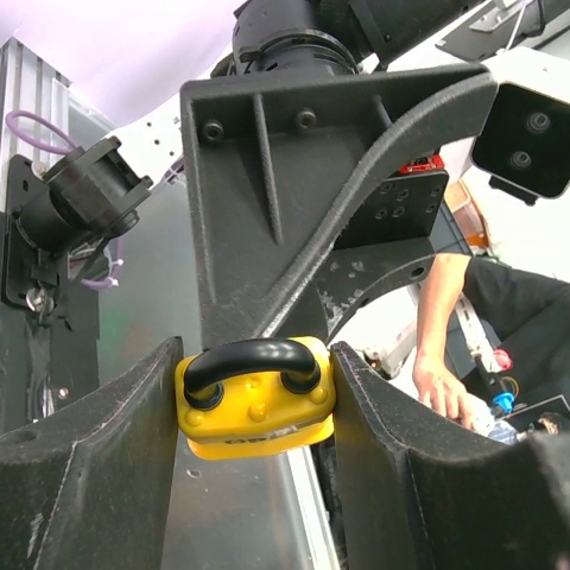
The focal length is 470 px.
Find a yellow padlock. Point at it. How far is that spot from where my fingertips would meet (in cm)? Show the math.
Where the fingertips would meet: at (257, 349), depth ≈ 14.9 cm
Yellow padlock: at (254, 398), depth ≈ 12.1 cm
Forward = object depth - fingertip depth = 12.1 - 14.9 = -2.8 cm
Right of the fingertips ≈ 0.0 cm
Down from the fingertips ≈ 0.9 cm
Total distance = √(forward² + right² + down²) = √((-2.8)² + 0.0² + 0.9²) = 2.9 cm
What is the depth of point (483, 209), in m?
2.423
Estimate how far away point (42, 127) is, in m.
0.606
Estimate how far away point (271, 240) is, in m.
0.132
